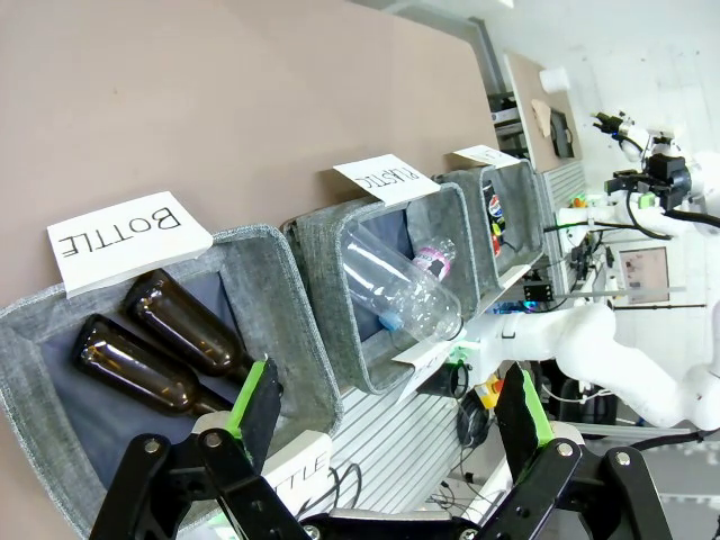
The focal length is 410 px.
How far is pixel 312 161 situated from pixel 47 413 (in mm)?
458

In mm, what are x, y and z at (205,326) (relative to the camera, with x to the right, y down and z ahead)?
(-160, 35, 375)

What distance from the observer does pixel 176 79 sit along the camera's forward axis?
40.3 cm

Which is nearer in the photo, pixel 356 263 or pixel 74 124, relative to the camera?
pixel 74 124

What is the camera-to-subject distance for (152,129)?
38.2 cm

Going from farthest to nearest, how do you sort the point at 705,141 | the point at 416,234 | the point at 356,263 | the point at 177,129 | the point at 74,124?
1. the point at 705,141
2. the point at 416,234
3. the point at 356,263
4. the point at 177,129
5. the point at 74,124

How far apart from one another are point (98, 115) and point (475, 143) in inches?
34.49

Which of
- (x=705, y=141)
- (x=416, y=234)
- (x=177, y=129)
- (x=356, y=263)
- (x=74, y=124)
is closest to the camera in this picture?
(x=74, y=124)

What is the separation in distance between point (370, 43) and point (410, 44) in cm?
16.9

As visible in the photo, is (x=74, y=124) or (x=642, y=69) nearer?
(x=74, y=124)

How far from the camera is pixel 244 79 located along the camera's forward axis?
479mm

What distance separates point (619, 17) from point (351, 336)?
2950mm

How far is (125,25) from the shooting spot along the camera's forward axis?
0.348 m

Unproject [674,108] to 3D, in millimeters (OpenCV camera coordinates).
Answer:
(2023, -1206, 1944)

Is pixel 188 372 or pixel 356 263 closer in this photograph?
pixel 188 372

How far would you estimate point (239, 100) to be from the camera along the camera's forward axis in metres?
0.471

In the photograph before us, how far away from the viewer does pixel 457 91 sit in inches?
37.18

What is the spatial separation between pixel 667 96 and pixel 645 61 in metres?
0.278

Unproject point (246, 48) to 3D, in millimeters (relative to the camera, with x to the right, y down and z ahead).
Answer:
(-170, -339, 483)

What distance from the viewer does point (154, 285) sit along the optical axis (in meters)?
0.341

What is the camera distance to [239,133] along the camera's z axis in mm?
468

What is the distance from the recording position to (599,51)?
2125mm

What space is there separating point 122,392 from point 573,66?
3.066m
